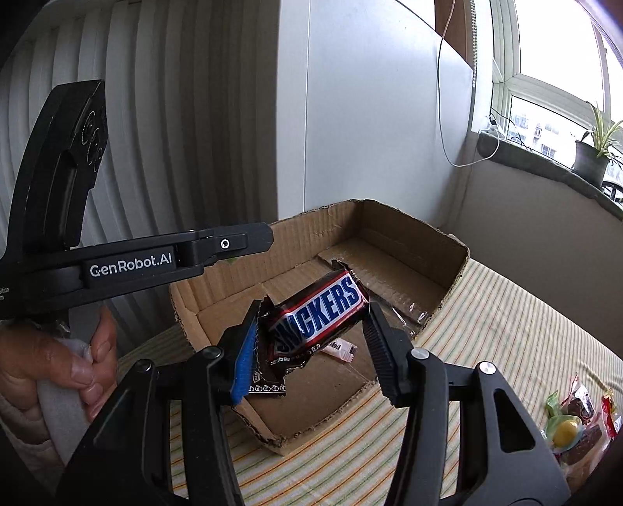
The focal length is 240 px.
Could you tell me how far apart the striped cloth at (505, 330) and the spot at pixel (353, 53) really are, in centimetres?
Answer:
About 36.2cm.
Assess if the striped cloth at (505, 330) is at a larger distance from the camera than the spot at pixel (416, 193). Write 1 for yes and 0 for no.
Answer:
0
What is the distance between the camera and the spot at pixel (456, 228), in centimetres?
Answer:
Close to 68.9cm.
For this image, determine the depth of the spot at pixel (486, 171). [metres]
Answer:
Its depth is about 0.546m.
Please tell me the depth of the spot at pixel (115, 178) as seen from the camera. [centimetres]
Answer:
21.8cm from the camera.
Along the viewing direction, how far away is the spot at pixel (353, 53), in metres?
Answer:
Roughly 0.209m.
